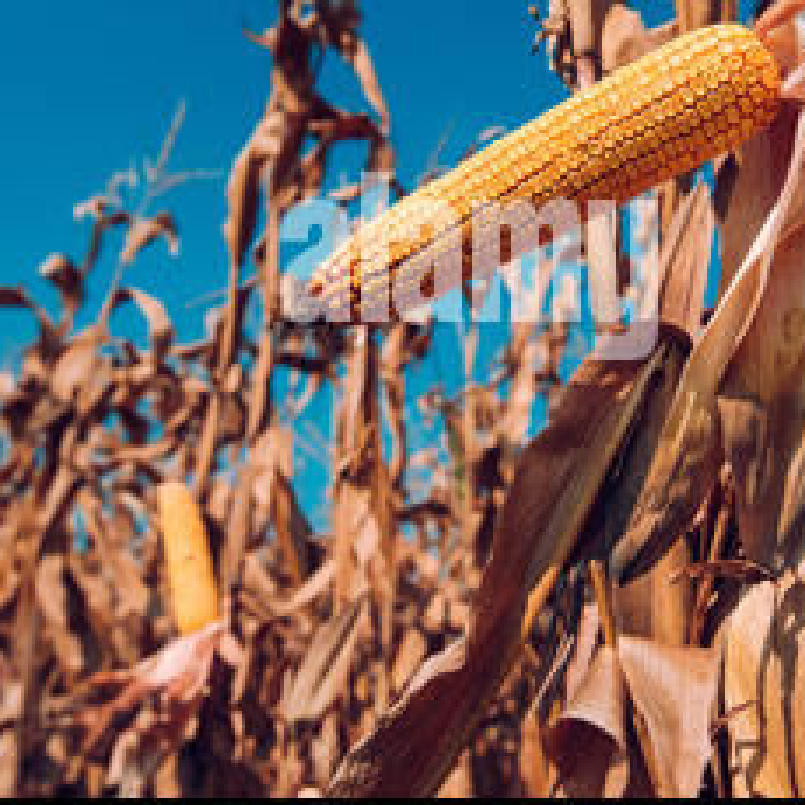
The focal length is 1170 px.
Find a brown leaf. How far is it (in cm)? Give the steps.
Position in the image: (505, 582)
Opposite edges: (383, 796), (659, 351)
Span in pixels = √((659 - 383)² + (796 - 351)²) = 524 px
Real span ≈ 21.1 cm
Depth = focal length × real span / span in pixels = 1170 × 21.1 / 524 = 47.1 cm
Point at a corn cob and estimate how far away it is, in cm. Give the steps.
Position in the image: (561, 166)
Opposite edges: (313, 295), (771, 57)
Span in pixels = √((771 - 313)² + (295 - 57)²) = 516 px
Real span ≈ 20.3 cm
Depth = focal length × real span / span in pixels = 1170 × 20.3 / 516 = 46.0 cm
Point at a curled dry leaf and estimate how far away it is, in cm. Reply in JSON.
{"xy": [768, 355], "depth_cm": 46.2}
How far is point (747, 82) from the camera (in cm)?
46.5
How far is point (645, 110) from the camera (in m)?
0.456
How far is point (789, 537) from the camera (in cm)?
45.1
